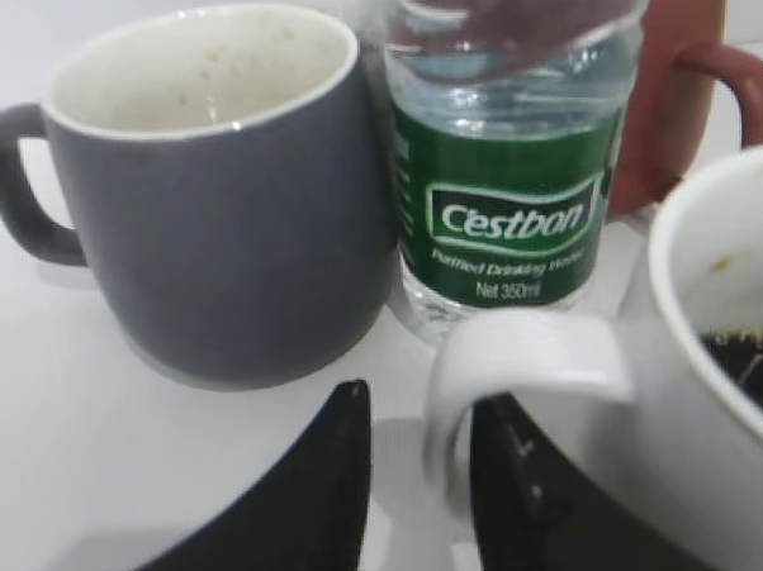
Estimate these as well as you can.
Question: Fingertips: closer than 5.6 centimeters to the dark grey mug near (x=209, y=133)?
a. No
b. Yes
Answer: a

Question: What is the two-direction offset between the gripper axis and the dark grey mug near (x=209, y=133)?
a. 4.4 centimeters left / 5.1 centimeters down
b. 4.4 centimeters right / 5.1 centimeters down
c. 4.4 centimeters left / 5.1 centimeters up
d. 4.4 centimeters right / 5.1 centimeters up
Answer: c

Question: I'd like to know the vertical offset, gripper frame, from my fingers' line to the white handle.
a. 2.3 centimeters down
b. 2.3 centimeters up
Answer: b

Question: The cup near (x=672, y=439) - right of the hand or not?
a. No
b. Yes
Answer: b

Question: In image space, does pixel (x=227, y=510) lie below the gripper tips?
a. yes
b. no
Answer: a

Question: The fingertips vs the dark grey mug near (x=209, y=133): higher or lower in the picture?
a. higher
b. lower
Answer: b

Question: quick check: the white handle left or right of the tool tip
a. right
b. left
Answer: a

